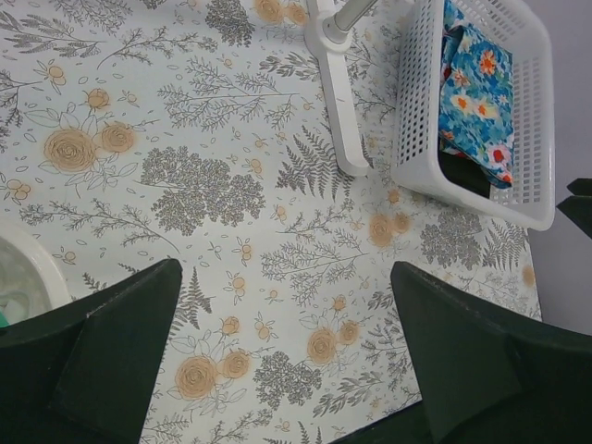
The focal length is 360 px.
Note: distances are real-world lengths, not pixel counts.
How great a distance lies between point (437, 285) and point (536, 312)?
0.696m

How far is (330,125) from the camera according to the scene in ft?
1.518

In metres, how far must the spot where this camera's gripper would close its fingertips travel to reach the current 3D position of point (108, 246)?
0.236

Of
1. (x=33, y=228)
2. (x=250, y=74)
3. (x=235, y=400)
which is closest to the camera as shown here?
(x=33, y=228)

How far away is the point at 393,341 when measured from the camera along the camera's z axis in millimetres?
476

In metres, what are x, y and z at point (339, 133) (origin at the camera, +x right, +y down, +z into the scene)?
(0.064, -0.114, 0.451)

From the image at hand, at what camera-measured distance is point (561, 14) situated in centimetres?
64.8

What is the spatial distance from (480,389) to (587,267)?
0.741 meters

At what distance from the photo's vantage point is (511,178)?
530 mm

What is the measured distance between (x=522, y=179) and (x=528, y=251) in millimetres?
189

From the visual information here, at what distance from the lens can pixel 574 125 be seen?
0.639 meters

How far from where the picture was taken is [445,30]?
1.742 feet

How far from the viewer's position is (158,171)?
0.352 meters

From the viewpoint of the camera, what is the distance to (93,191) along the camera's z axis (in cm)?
32.2

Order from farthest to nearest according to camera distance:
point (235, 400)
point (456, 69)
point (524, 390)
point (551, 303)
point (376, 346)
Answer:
point (551, 303)
point (456, 69)
point (376, 346)
point (235, 400)
point (524, 390)

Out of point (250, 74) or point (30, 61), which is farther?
point (250, 74)

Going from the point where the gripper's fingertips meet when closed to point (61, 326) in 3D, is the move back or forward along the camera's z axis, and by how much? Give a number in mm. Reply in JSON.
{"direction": "back", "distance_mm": 69}

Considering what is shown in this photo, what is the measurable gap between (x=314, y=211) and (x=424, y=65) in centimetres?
22.7

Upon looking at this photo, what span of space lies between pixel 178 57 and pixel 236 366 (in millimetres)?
325

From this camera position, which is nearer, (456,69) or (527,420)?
(527,420)

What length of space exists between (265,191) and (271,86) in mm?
129

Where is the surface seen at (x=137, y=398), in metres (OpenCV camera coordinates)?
(-0.046, 0.053, 0.110)

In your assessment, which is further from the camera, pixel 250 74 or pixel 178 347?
pixel 250 74

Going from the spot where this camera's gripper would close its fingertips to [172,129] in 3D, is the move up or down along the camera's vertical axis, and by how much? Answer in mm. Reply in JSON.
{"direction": "up", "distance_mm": 114}

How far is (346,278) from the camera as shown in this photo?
44.9cm

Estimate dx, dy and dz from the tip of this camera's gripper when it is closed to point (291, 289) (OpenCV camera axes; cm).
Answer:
(0.5, 5.4, 26.0)

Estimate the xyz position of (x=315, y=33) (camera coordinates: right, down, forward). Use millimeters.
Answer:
(34, -237, 446)
